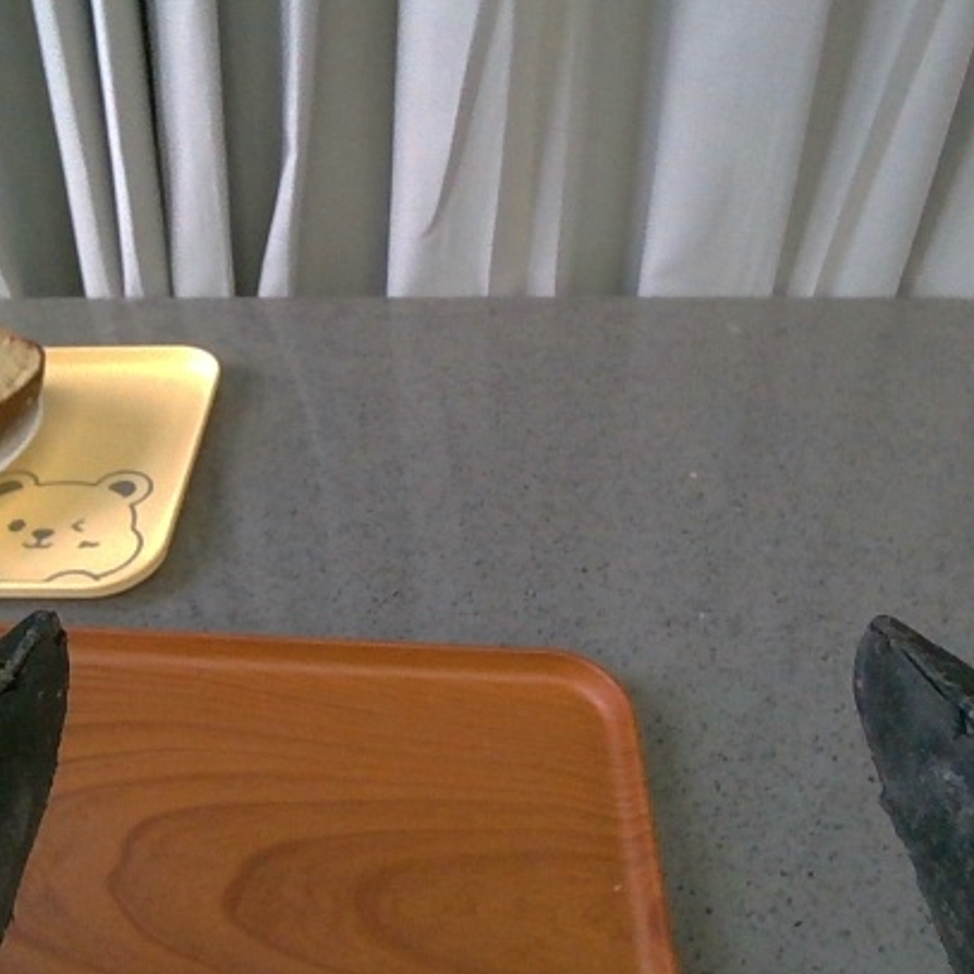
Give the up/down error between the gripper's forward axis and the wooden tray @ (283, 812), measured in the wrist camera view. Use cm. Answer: down by 22.8 cm
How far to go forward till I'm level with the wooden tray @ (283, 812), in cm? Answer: about 15.6 cm
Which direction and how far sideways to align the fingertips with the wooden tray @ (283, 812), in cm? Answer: left by 4.5 cm
